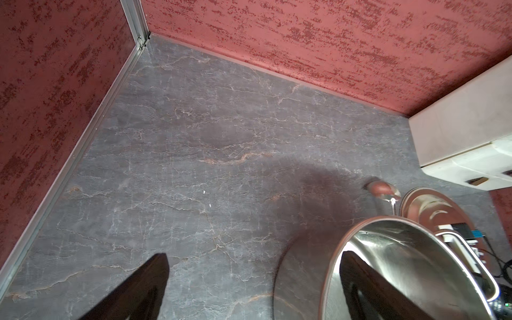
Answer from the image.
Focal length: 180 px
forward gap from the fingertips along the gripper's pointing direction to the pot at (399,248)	0.16 m
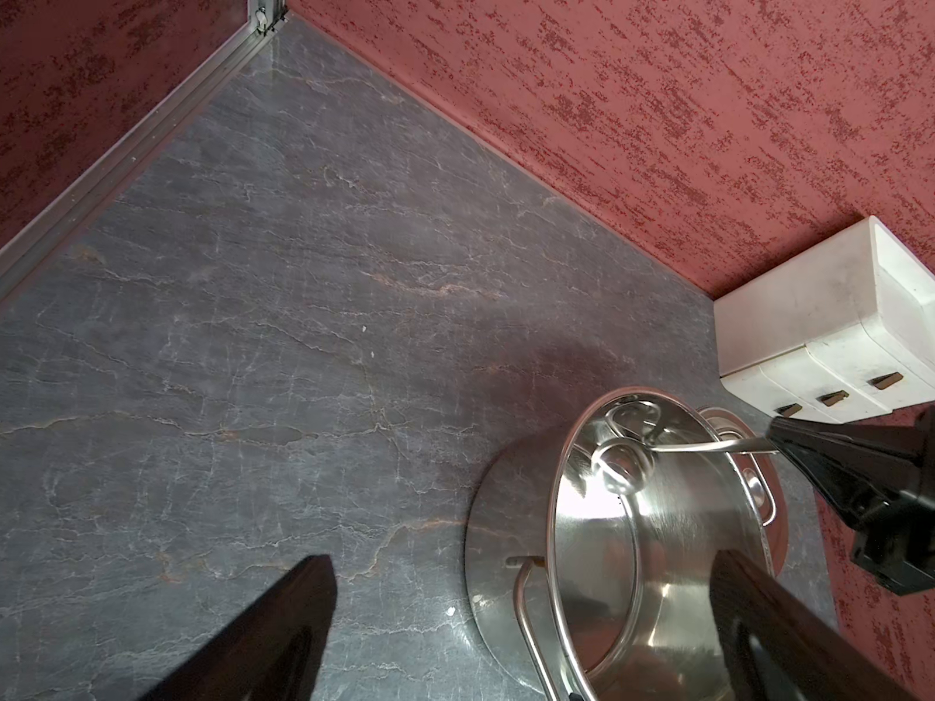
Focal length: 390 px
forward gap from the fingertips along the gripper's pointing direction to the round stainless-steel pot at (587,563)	0.25 m
